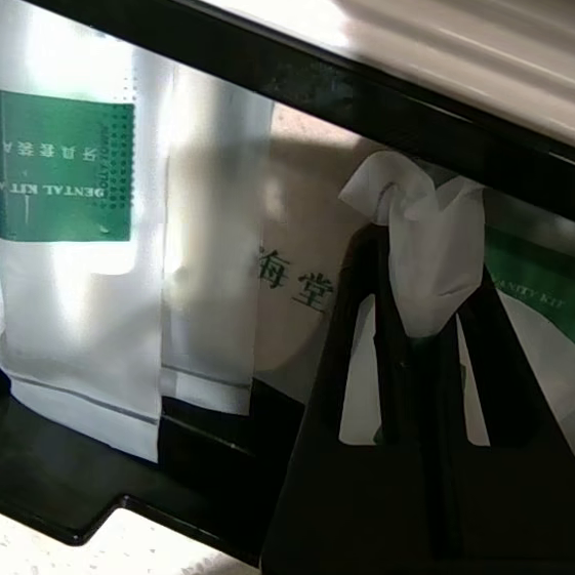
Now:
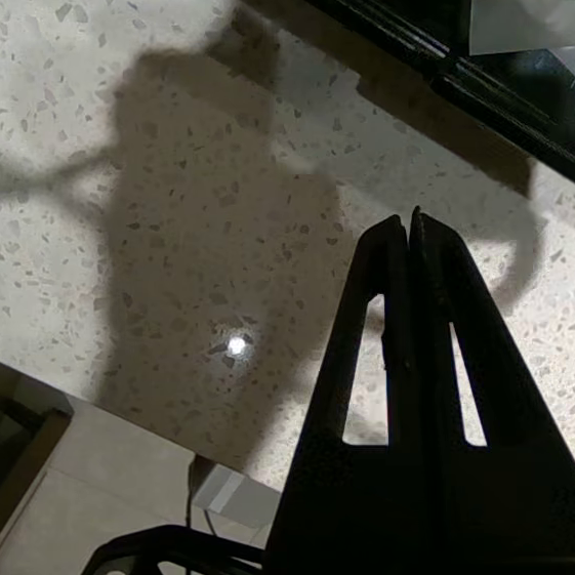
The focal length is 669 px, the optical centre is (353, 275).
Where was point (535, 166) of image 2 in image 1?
hidden
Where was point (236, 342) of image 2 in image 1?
out of view
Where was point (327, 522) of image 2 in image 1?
on the gripper
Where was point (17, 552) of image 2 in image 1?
out of view
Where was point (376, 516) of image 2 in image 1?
on the gripper
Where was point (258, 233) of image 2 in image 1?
out of view
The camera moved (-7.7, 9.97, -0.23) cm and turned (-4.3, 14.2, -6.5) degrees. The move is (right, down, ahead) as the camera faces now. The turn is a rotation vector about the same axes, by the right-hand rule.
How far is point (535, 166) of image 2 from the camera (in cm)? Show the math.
Match in image 1: hidden, so can't triangulate
Depth by eye ≈ 20.9 cm
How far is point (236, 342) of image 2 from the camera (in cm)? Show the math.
Match in image 1: out of view, so can't triangulate
Depth by eye ≈ 23.7 cm
